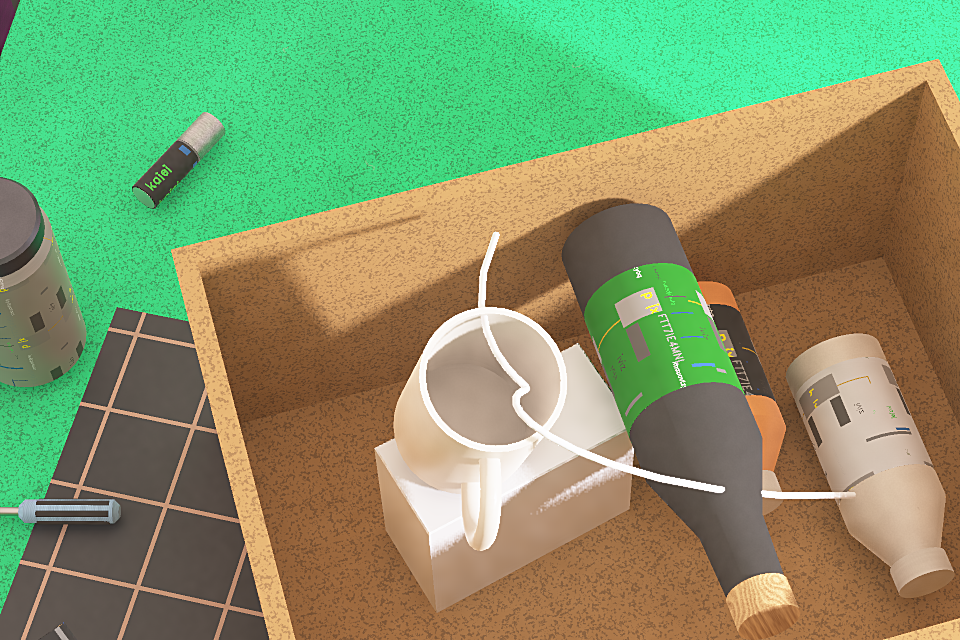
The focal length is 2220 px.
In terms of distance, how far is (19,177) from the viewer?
1.318 m

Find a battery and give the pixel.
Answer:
(178, 160)

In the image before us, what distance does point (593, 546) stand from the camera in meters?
1.182

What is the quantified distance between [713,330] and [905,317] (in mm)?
199

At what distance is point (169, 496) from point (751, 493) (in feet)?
1.109

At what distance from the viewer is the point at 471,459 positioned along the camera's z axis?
1.023 metres

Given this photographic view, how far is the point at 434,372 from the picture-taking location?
3.613 feet

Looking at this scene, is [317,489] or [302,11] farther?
[302,11]

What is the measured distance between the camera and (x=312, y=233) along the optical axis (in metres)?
1.088

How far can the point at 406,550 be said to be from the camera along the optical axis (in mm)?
1159

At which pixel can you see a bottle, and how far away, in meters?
(874, 458), 1.146 meters

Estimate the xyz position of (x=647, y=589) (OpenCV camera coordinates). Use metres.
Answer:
(0.088, 0.142, 1.168)

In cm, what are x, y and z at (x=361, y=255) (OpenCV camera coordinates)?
(-6.0, -3.2, 111.7)

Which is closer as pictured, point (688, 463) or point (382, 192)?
point (688, 463)

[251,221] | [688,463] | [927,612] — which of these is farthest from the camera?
[251,221]

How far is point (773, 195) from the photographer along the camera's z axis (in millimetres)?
1180

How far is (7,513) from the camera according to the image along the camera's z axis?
1.194 m

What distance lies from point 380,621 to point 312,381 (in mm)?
138

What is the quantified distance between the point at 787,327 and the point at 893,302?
2.47 inches
